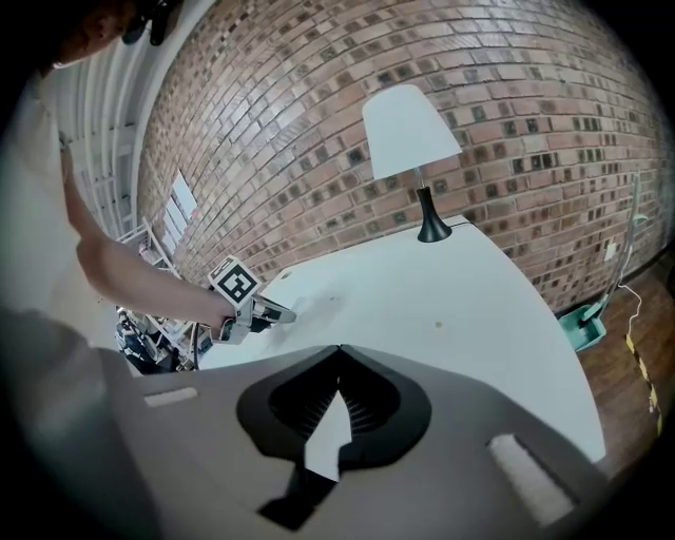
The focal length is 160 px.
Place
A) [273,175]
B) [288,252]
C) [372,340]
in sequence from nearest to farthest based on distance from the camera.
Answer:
[372,340] → [273,175] → [288,252]

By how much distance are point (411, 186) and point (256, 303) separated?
52.5 centimetres

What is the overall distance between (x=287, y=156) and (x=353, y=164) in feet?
0.812

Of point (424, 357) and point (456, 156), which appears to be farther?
point (456, 156)

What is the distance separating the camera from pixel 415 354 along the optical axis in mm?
178

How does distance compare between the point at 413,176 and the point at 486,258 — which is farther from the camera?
the point at 413,176

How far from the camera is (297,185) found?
54.4cm

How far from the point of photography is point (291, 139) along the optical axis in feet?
1.487

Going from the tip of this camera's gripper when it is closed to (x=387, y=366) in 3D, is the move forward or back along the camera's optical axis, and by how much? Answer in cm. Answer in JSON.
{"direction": "back", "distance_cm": 3.4}

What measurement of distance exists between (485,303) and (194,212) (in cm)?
139.4

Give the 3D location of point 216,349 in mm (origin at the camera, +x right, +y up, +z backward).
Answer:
(-396, -263, -411)

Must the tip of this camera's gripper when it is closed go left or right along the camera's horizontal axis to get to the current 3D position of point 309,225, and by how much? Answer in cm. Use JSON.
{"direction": "left", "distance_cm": 10.9}

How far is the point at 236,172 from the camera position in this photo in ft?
1.894

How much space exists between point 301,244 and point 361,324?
514 mm

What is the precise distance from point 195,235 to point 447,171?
1.500 m

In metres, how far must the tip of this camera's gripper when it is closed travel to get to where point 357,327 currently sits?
0.172

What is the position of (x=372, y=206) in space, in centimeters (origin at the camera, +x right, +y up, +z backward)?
(11.7, 21.3, -51.1)

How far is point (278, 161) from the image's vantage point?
20.11 inches

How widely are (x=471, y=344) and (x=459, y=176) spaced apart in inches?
18.72

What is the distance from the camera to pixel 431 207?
1.177 ft

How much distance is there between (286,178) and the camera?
1.777ft

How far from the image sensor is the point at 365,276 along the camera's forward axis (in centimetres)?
39.3

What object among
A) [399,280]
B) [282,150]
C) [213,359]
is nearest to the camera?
[399,280]

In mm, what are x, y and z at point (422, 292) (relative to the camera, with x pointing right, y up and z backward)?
(148, -42, -261)

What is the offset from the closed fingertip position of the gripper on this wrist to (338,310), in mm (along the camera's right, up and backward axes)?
(6, -35, -223)

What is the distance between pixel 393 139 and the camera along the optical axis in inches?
9.97

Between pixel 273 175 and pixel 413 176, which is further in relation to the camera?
pixel 273 175
